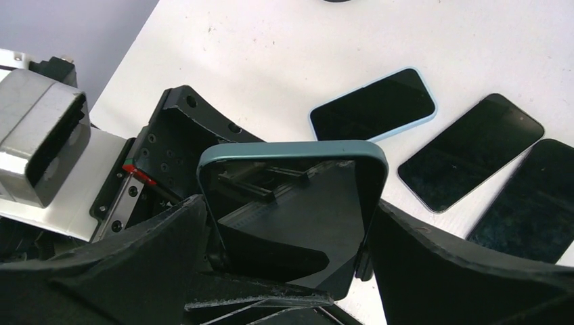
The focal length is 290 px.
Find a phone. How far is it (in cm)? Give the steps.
Position in the image: (495, 131)
Endpoints: (416, 194), (521, 110)
Size in pixels = sqrt((521 - 416)^2 + (194 - 110)^2) = 134 px
Real size: about 14.7 cm
Depth = focal length * real size / size in pixels = 290 * 14.7 / 134 = 31.8 cm
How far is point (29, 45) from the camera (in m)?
0.492
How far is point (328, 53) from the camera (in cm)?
42.5
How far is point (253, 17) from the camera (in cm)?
48.9
